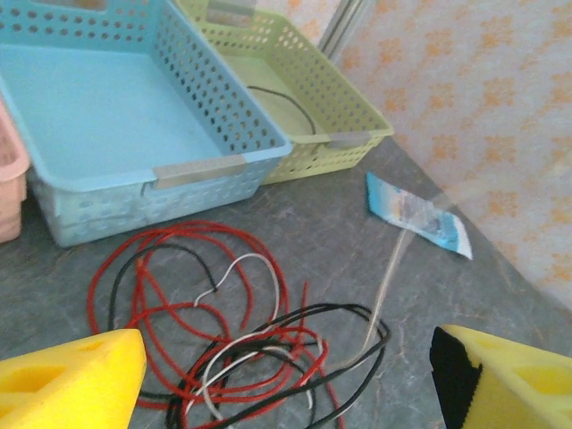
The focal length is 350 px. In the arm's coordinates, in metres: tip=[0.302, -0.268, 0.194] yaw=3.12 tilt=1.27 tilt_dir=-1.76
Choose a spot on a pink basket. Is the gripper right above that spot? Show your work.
Pink basket: pixel (14, 161)
Spot straight below the gripper: below the picture
Gap right in the picture ≈ -0.133 m
Gap up in the picture ≈ 0.132 m
Picture right, in the arm's axes = (cos(yaw), sin(yaw)) = (cos(3.12), sin(3.12)) = (-1.000, 0.022)
Picture up, in the arm's axes = (-sin(yaw), cos(yaw)) = (-0.022, -1.000)
Move = gap right × picture right + gap up × picture up = -0.133 × (-1.000, 0.022) + 0.132 × (-0.022, -1.000) = (0.130, -0.135) m
Goal = tip + move = (0.302, -0.268) + (0.130, -0.135) = (0.432, -0.403) m
Distance to move = √(0.130² + (-0.135)²) = 0.187 m
Lined up (within 0.02 m)? 0.187 ≥ 0.02, so no
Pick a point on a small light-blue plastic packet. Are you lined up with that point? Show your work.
Small light-blue plastic packet: pixel (399, 207)
Spot straight below the gripper: below the picture
Gap right in the picture ≈ 0.263 m
Gap up in the picture ≈ 0.320 m
Picture right, in the arm's axes = (cos(yaw), sin(yaw)) = (cos(3.12), sin(3.12)) = (-1.000, 0.022)
Picture up, in the arm's axes = (-sin(yaw), cos(yaw)) = (-0.022, -1.000)
Move = gap right × picture right + gap up × picture up = 0.263 × (-1.000, 0.022) + 0.320 × (-0.022, -1.000) = (-0.270, -0.314) m
Goal = tip + move = (0.302, -0.268) + (-0.270, -0.314) = (0.032, -0.582) m
Distance to move = √((-0.270)² + (-0.314)²) = 0.414 m
Lined up (within 0.02 m)? 0.414 ≥ 0.02, so no
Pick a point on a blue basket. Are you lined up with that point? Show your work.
Blue basket: pixel (144, 133)
Spot straight below the gripper: below the picture
Gap right in the picture ≈ -0.085 m
Gap up in the picture ≈ 0.286 m
Picture right, in the arm's axes = (cos(yaw), sin(yaw)) = (cos(3.12), sin(3.12)) = (-1.000, 0.022)
Picture up, in the arm's axes = (-sin(yaw), cos(yaw)) = (-0.022, -1.000)
Move = gap right × picture right + gap up × picture up = -0.085 × (-1.000, 0.022) + 0.286 × (-0.022, -1.000) = (0.079, -0.288) m
Goal = tip + move = (0.302, -0.268) + (0.079, -0.288) = (0.381, -0.556) m
Distance to move = √(0.079² + (-0.288)²) = 0.299 m
Lined up (within 0.02 m)? 0.299 ≥ 0.02, so no
